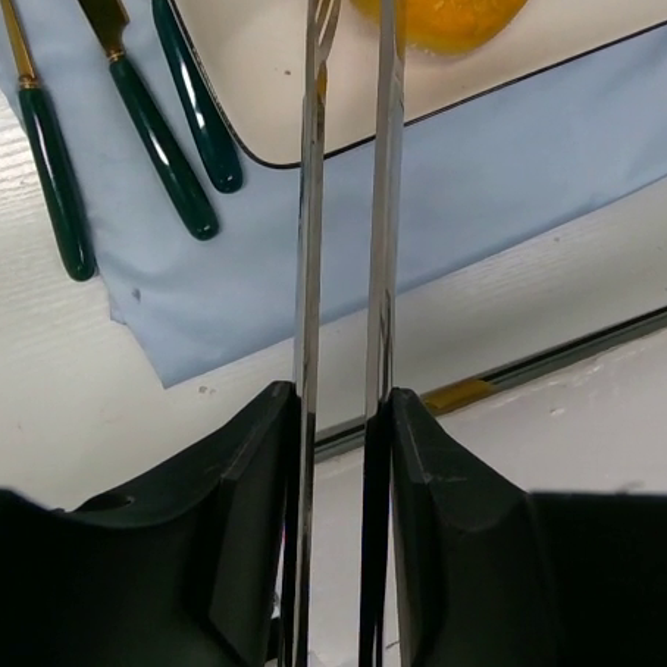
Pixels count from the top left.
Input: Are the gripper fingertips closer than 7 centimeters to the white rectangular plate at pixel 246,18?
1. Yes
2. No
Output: 2.
